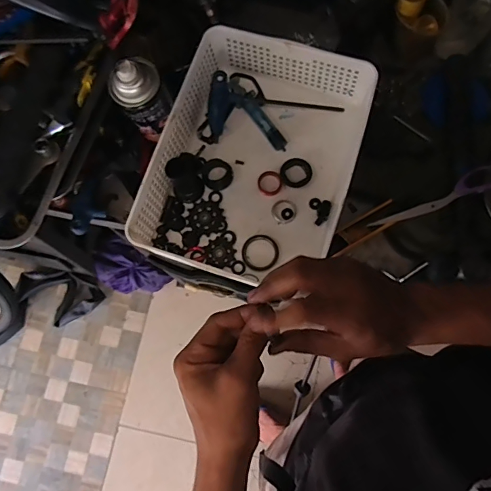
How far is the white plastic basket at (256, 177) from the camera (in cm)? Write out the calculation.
Endpoints: (291, 40), (210, 286)
True size ≈ 35.5 cm
Size in the image = √((291 − 210)² + (286 − 40)²) = 259 px
Focal length ≈ 420 px
Distance = focal length × true size ÷ size in the image = 420 × 35.5 ÷ 259 = 57.6 cm
